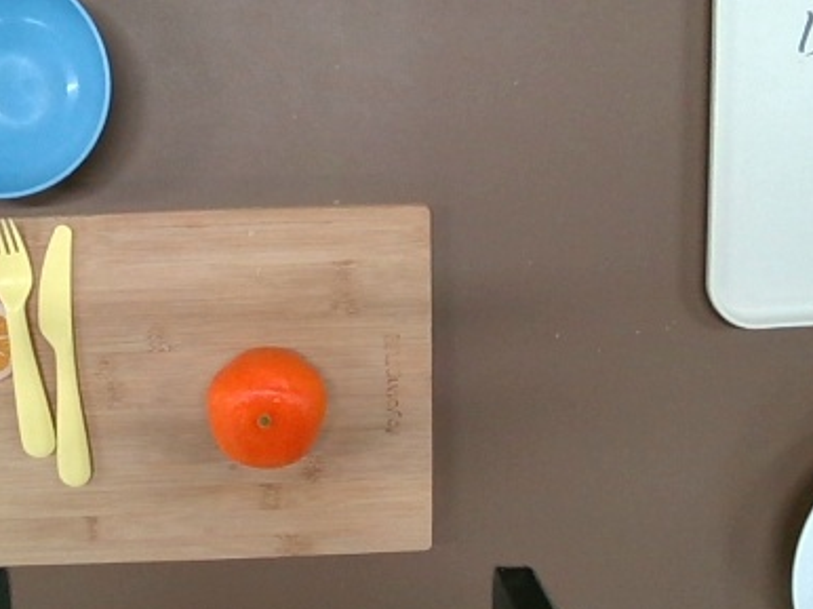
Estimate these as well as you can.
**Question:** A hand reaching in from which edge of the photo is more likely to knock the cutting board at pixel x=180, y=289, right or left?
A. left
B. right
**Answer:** A

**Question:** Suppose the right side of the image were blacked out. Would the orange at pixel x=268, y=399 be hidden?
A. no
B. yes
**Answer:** A

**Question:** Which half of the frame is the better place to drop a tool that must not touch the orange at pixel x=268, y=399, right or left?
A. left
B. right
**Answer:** B

